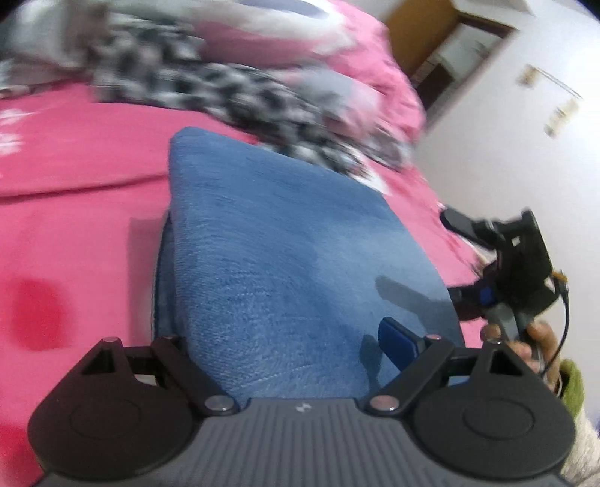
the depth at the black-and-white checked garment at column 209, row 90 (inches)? approximately 14.2 inches
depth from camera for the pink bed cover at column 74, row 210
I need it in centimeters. approximately 15.2 centimeters
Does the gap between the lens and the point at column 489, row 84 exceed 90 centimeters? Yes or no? yes
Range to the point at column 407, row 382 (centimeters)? approximately 6.6 centimeters
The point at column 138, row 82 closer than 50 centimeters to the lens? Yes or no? yes
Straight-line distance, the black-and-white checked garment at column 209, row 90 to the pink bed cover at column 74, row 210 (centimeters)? approximately 30.7 centimeters
